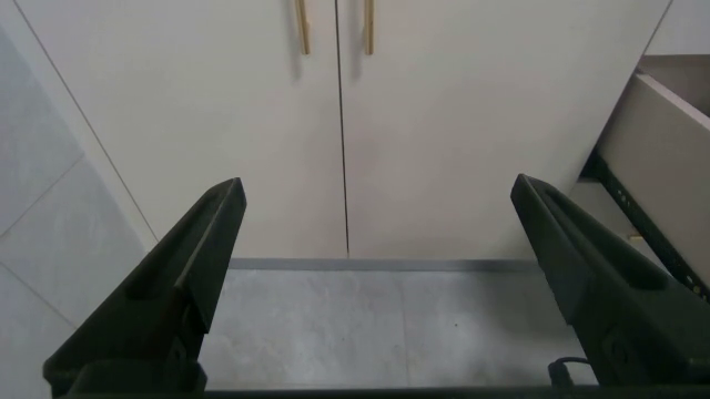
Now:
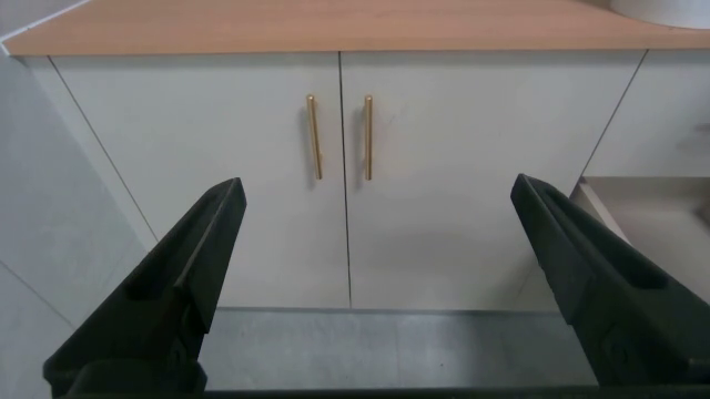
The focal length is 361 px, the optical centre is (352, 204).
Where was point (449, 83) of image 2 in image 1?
out of view
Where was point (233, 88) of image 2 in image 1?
out of view
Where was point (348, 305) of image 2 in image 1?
[346, 254]
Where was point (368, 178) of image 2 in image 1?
[369, 54]
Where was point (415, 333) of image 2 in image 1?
[423, 290]
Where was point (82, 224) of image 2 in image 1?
out of view
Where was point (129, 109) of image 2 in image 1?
out of view
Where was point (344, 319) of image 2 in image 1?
[341, 276]
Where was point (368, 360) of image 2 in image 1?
[369, 320]
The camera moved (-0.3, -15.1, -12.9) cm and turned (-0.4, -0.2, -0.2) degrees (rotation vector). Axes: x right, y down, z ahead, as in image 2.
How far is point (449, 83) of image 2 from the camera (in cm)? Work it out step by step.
Same point in image 1: out of view, so can't triangulate
Estimated depth ≈ 48.7 cm
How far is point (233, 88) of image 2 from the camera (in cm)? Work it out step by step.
Same point in image 1: out of view, so can't triangulate
Estimated depth ≈ 49.5 cm
